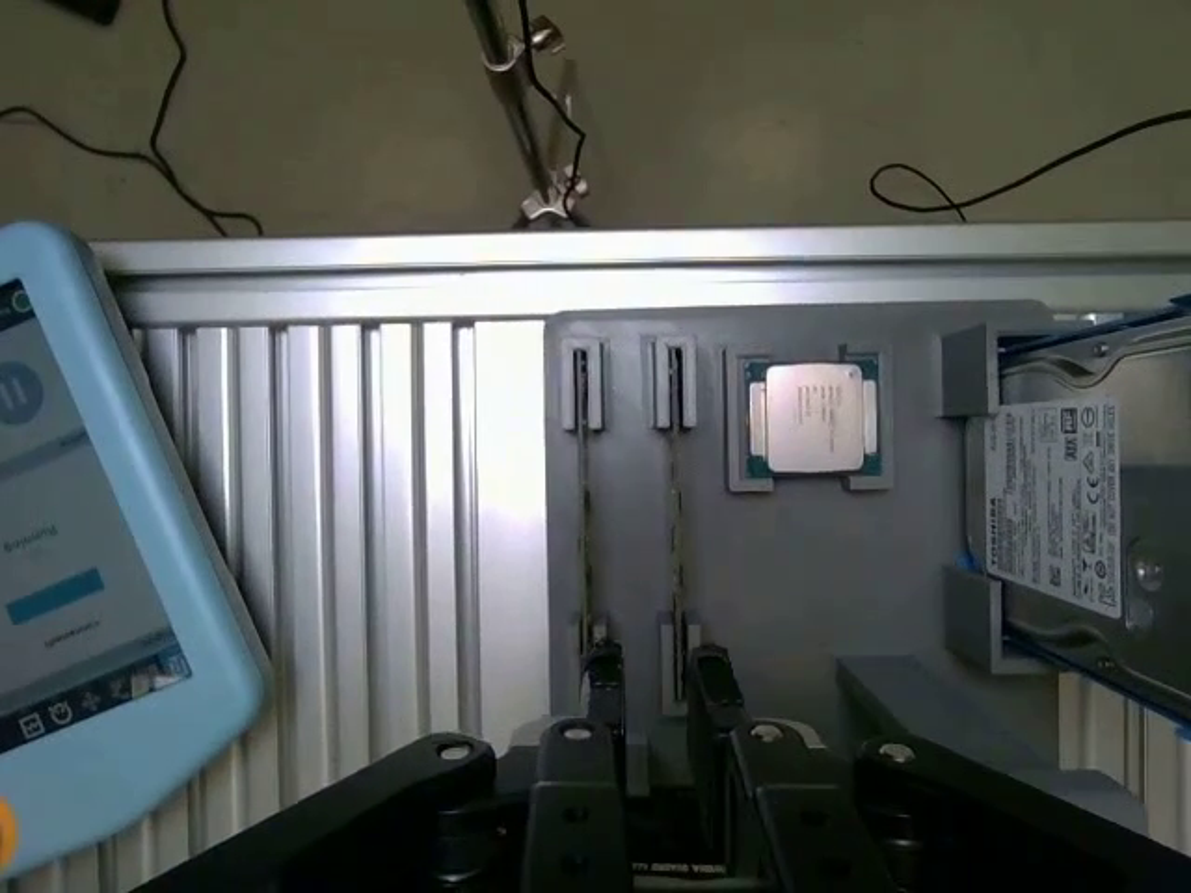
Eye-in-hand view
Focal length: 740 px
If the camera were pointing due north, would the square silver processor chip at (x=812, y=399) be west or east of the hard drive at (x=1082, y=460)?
west
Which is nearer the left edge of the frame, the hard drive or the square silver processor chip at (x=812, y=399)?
the square silver processor chip
